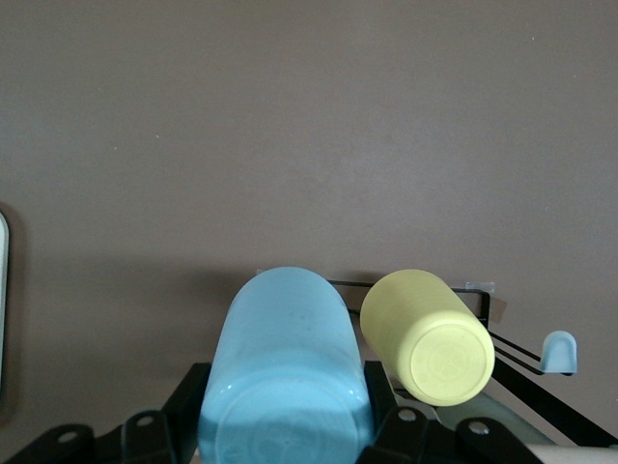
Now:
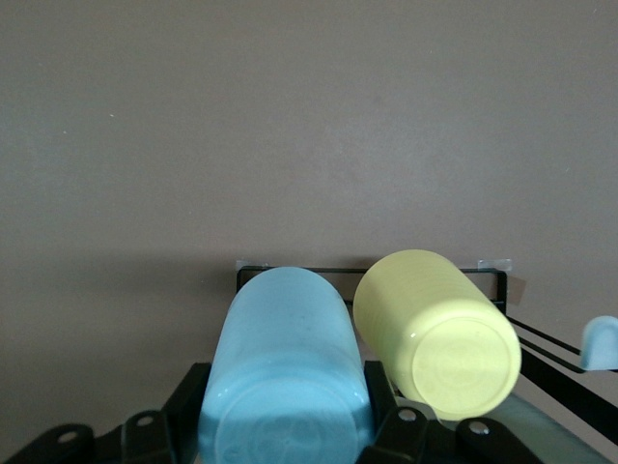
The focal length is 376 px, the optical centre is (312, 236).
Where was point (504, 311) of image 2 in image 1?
[486, 326]
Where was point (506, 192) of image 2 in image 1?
[493, 225]
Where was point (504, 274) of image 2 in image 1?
[488, 295]
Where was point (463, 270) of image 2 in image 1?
[453, 289]
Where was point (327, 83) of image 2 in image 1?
[346, 122]
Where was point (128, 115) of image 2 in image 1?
[173, 137]
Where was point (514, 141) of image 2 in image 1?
[501, 181]
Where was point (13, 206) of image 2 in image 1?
[65, 209]
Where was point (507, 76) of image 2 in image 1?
[498, 126]
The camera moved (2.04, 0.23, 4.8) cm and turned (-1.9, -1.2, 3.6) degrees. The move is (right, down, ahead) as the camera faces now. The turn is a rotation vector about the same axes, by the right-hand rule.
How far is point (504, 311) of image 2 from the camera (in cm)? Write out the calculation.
Match in image 1: (486, 326)
Lens distortion: small
With the camera's turn undone = (486, 326) rotated by (1.9, 1.2, -3.6) degrees = (499, 302)
Disparity in y = 302 − 311 = -9 px, too small to triangulate
Depth by eye ≈ 33.4 cm
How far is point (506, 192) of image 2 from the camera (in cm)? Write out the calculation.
Match in image 1: (493, 225)
Lens distortion: small
With the camera's turn undone = (493, 225) rotated by (1.9, 1.2, -3.6) degrees = (502, 201)
Disparity in y = 201 − 192 = 9 px, too small to triangulate
Depth by eye ≈ 32.6 cm
